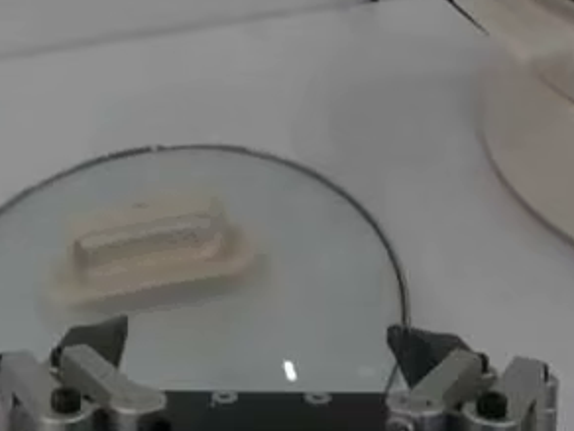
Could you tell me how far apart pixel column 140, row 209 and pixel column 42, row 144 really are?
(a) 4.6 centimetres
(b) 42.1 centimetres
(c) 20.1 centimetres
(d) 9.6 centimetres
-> c
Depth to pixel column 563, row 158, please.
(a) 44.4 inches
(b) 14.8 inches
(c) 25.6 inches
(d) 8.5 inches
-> b
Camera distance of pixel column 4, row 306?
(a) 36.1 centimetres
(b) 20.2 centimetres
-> a
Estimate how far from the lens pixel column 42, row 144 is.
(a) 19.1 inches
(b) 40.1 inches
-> a
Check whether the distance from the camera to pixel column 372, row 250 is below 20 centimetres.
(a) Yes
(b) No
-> b
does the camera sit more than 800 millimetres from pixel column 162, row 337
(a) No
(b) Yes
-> a
